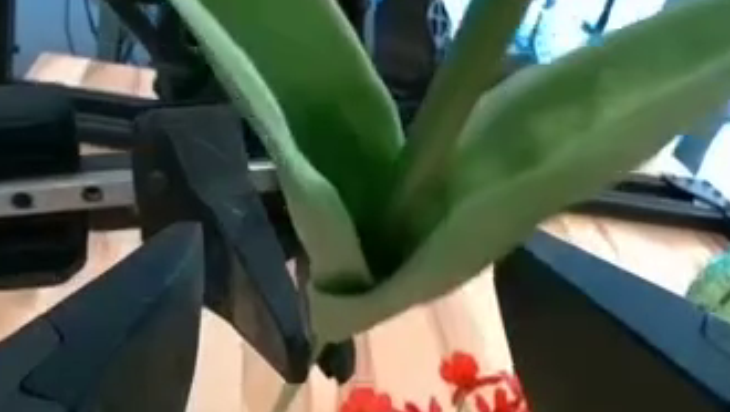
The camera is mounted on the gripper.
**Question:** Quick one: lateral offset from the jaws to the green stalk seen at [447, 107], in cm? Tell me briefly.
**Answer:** Looks like 0.8 centimeters to the right.

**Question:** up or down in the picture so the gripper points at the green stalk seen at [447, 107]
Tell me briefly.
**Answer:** Move up in the image.

